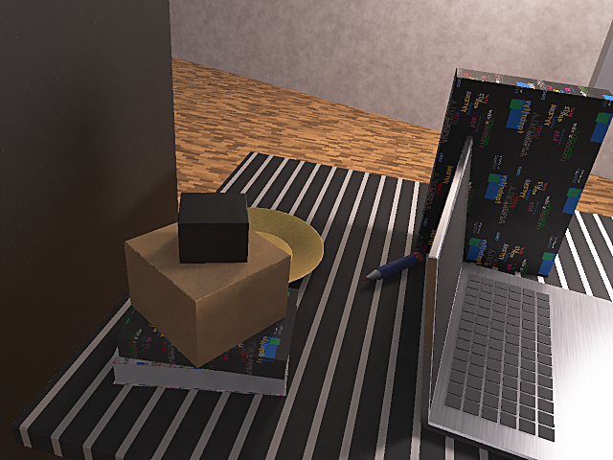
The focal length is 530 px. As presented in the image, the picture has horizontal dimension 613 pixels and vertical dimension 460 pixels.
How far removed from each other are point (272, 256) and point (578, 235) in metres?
0.645

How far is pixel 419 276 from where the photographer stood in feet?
2.563

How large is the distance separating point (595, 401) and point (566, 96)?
0.371 m

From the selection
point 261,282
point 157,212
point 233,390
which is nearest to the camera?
point 261,282

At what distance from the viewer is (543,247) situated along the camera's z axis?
0.784 metres

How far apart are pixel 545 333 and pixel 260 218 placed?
1.467 feet

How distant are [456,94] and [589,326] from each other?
35.3 cm

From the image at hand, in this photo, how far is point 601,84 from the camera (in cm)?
161.2

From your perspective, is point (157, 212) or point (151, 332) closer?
point (151, 332)

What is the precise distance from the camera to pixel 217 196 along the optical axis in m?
0.541

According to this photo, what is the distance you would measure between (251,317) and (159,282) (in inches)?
3.91

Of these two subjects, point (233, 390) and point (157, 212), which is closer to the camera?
point (233, 390)

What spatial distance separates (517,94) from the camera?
2.257 feet

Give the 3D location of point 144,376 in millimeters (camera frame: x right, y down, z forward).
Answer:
(-171, 154, 558)

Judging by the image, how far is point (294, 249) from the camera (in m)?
0.802

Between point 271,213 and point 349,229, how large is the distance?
13.1cm

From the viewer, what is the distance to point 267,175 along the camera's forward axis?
102.2 centimetres

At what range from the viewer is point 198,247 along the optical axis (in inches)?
20.07

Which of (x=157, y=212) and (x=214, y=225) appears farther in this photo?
(x=157, y=212)

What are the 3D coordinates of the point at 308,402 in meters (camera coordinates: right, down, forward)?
(0.003, 0.184, 0.566)

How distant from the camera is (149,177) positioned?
3.527 feet

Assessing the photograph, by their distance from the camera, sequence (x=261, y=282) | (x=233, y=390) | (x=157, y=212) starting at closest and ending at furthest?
1. (x=261, y=282)
2. (x=233, y=390)
3. (x=157, y=212)

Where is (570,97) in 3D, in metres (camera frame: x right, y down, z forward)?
(0.336, -0.169, 0.674)
